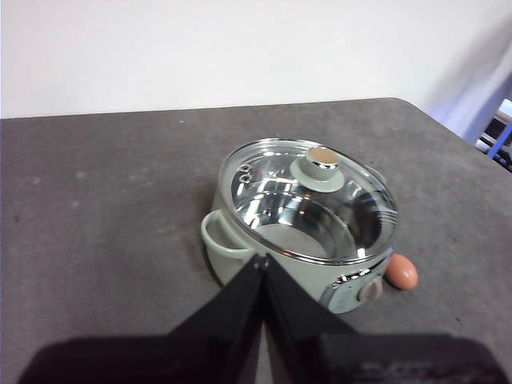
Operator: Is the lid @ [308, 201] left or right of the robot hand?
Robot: Confirmed: right.
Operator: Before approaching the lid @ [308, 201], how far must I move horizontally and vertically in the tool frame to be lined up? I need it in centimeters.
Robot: Move 7.3 centimetres right and 14.1 centimetres down.
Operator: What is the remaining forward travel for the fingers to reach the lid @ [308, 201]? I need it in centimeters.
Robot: About 41.4 centimetres along the axis.
